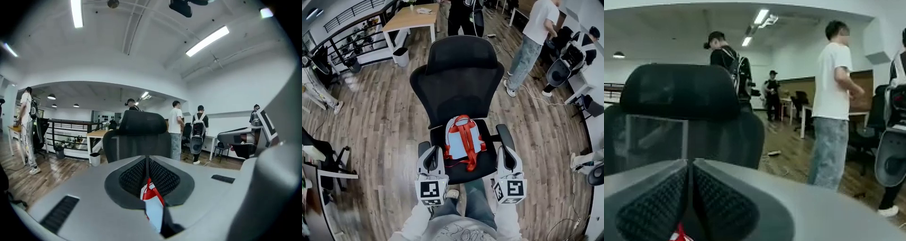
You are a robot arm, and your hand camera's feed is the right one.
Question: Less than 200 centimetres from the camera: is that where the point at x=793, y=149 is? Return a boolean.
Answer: False

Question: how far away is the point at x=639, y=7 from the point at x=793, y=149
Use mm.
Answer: 3355 millimetres.

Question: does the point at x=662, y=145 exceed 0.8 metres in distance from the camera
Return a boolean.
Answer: False

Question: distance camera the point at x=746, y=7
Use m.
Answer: 1.969 metres.

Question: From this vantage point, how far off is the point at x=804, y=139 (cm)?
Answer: 377.0 centimetres.

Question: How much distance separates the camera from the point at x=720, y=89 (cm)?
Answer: 46.8 centimetres.

